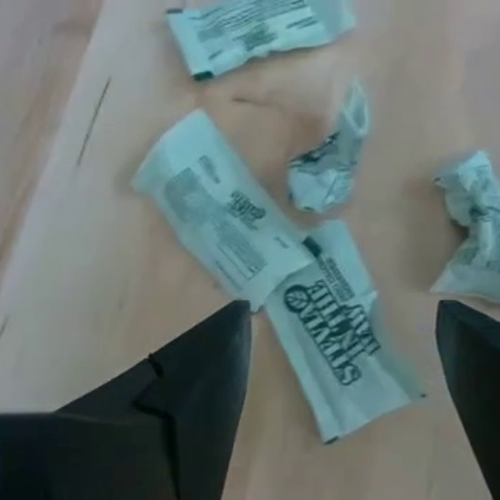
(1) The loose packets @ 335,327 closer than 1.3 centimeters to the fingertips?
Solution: No
